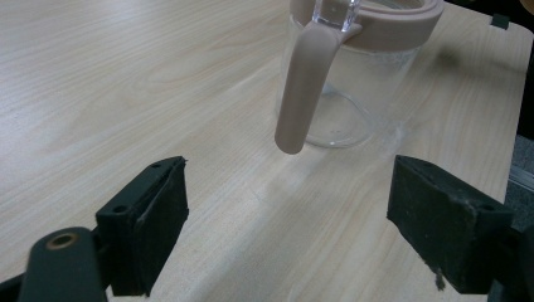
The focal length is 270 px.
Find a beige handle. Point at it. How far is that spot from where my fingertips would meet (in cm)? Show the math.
Where the fingertips would meet: at (290, 169), depth ≈ 11.4 cm
Beige handle: at (319, 40), depth ≈ 11.4 cm
Forward = object depth − fingertip depth = 11.4 − 11.4 = 0.0 cm
Right of the fingertips ≈ 1.2 cm
Down from the fingertips ≈ -5.4 cm
Total distance = √(forward² + right² + down²) = √(0.0² + 1.2² + (-5.4)²) = 5.5 cm
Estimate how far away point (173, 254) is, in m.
0.136
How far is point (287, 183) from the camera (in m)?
0.171
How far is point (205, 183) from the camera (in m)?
0.165
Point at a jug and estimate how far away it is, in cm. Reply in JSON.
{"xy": [357, 38], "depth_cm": 12.8}
